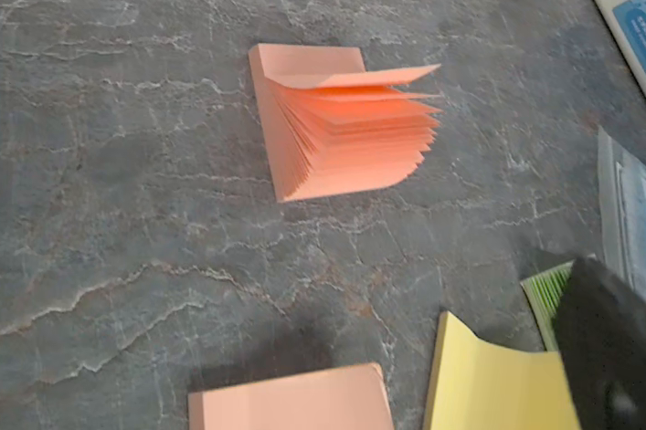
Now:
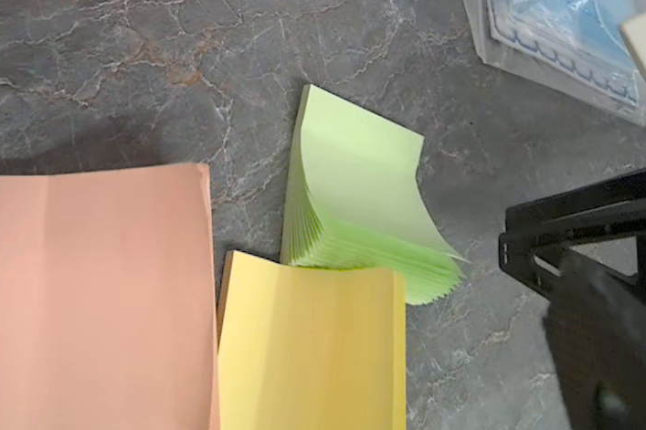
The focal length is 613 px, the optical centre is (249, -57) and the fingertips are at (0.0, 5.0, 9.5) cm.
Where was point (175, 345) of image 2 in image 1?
out of view
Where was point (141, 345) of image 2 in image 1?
out of view
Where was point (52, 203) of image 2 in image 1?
[257, 409]
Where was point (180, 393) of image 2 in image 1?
out of view
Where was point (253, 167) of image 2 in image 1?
[411, 413]
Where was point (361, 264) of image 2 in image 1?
out of view
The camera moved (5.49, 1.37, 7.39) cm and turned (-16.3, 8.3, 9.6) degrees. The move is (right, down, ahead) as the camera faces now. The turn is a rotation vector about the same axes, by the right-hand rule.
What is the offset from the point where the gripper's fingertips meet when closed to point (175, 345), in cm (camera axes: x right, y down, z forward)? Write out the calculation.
In image 1: out of view, so can't triangulate
Depth by eye ≈ 18.4 cm
Right of the camera ≈ -2.2 cm
Down from the camera ≈ 11.3 cm
From the fingertips = (right, down, depth) - fingertips = (-2.2, 11.3, 18.4) - (0.0, 5.0, 9.5) = (-2.2, 6.3, 8.9) cm
Between the fingers? no
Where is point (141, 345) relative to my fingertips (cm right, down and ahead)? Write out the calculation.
In image 1: out of view, so can't triangulate
Depth by eye ≈ 18.4 cm
Right of the camera ≈ -3.3 cm
Down from the camera ≈ 11.3 cm
From the fingertips = (right, down, depth) - fingertips = (-3.3, 11.3, 18.4) - (0.0, 5.0, 9.5) = (-3.3, 6.3, 8.9) cm
Between the fingers? no
